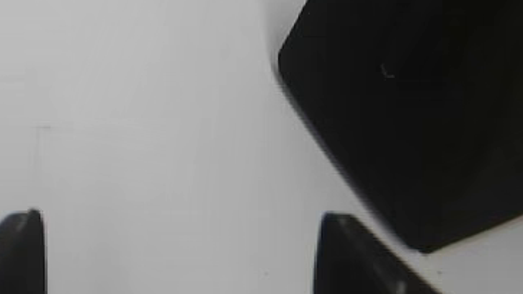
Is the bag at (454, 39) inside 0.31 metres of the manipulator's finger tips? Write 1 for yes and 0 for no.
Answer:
1
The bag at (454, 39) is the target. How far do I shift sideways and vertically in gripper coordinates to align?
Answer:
right 0.121 metres, down 0.025 metres
